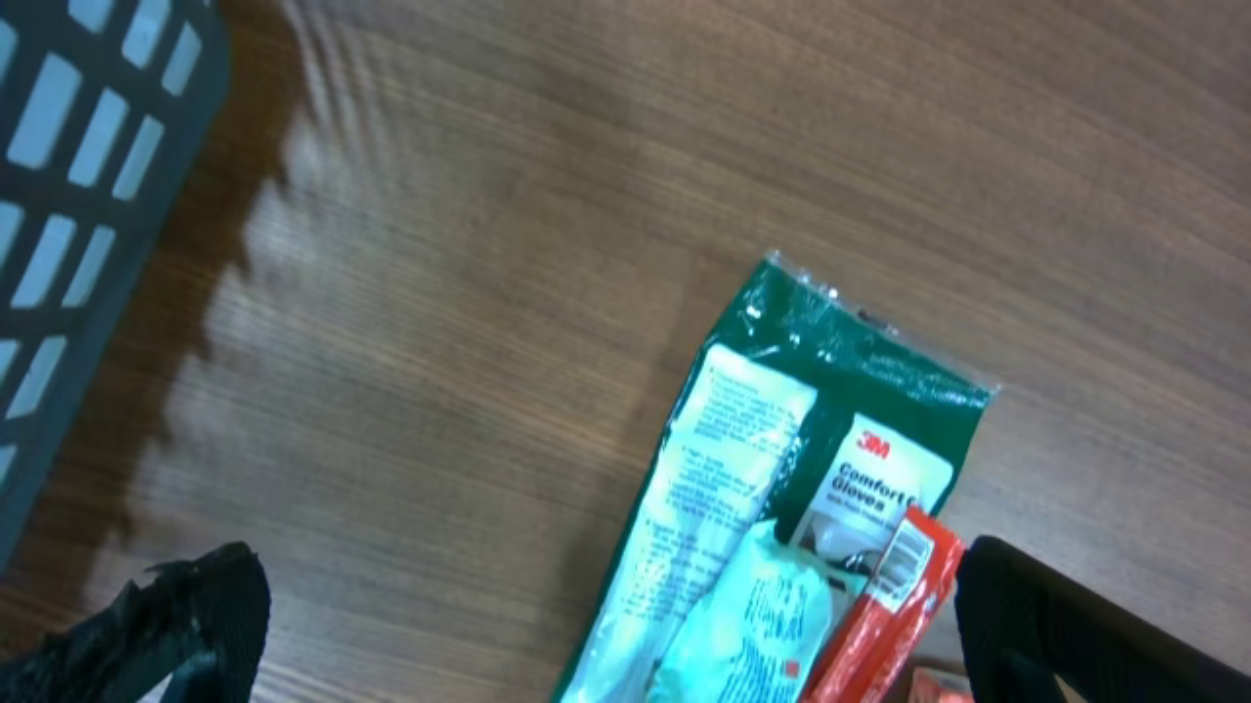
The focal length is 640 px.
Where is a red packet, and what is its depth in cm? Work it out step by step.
Pixel: (884, 627)
Opposite edges: (857, 602), (920, 639)
Size in the image = sqrt((920 - 857)^2 + (639 - 602)^2) = 73 px
Actual size ≈ 2.8 cm
Depth = focal length * actual size / size in the image = 640 * 2.8 / 73 = 24.5 cm
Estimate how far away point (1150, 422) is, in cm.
32.2
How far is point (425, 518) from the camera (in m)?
0.26
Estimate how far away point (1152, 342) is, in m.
0.32
